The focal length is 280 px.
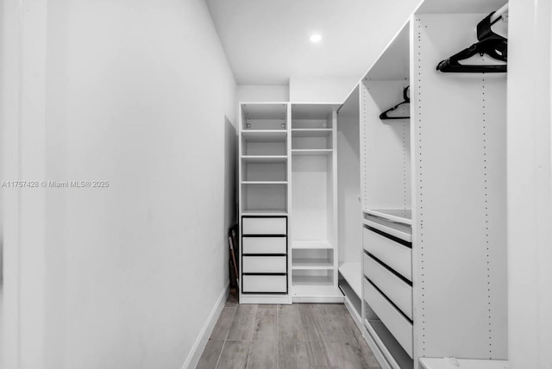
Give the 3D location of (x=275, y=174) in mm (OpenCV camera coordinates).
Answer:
(-6, -127, 3619)

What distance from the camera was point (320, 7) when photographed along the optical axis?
219 cm

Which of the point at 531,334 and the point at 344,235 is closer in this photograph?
the point at 531,334

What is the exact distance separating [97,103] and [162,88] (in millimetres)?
544

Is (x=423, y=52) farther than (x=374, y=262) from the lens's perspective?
No

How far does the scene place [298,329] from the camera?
2404 mm

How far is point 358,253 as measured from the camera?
3561mm

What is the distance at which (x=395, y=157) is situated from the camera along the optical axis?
7.32 feet

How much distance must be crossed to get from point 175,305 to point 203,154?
1050mm

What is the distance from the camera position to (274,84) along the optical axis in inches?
149

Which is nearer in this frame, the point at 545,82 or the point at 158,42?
the point at 545,82

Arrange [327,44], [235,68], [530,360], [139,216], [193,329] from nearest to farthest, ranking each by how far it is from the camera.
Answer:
[530,360] → [139,216] → [193,329] → [327,44] → [235,68]

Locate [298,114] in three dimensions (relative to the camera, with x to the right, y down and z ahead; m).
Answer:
(0.27, -0.83, 3.33)

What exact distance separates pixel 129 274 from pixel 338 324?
79.9 inches

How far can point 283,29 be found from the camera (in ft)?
8.14

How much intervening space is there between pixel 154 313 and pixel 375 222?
154 cm

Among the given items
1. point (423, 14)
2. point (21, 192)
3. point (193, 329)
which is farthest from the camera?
point (193, 329)

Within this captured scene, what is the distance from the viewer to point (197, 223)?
1.95 m

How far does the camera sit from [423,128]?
1431 mm

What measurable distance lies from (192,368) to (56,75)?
1821 mm

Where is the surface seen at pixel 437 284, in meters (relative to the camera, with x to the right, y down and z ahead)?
(0.81, 0.50, 1.42)

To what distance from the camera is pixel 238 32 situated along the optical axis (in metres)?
2.53

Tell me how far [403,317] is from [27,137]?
1.80m
